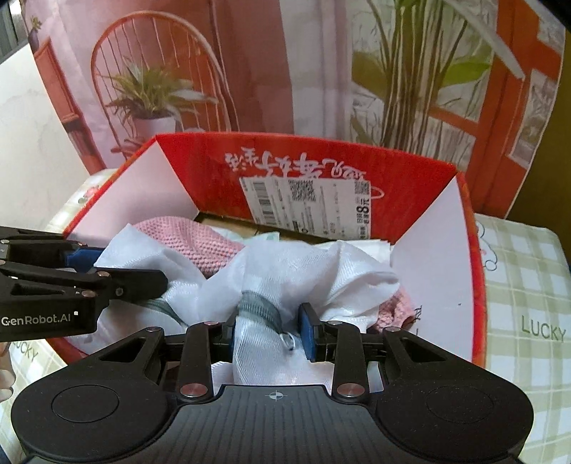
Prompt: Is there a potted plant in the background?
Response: Yes, there is.

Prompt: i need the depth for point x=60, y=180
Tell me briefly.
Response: I'd say 83.4cm.

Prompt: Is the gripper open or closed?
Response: The gripper appears to be open, with its black jaws apart.

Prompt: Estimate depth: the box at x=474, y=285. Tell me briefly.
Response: The box at x=474, y=285 sits about 11.7cm away.

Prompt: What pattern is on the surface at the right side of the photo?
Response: A pale plaid or checked pattern

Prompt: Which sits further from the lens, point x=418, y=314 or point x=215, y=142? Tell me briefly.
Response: Point x=215, y=142 is the farther one.

